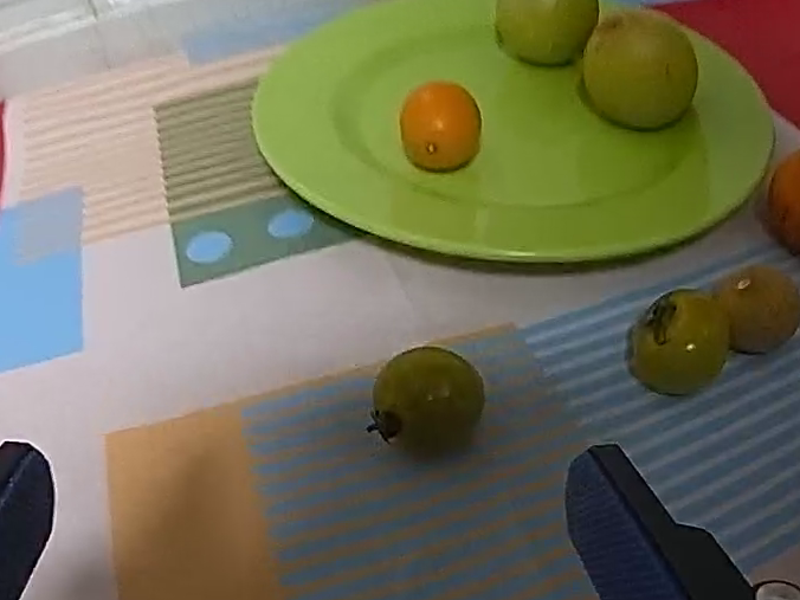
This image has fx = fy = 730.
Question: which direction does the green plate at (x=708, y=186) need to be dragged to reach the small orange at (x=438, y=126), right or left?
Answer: left

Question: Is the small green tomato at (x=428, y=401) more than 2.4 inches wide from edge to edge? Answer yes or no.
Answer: no

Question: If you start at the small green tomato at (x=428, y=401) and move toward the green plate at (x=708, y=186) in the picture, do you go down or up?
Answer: up

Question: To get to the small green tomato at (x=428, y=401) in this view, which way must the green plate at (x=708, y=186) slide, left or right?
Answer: left

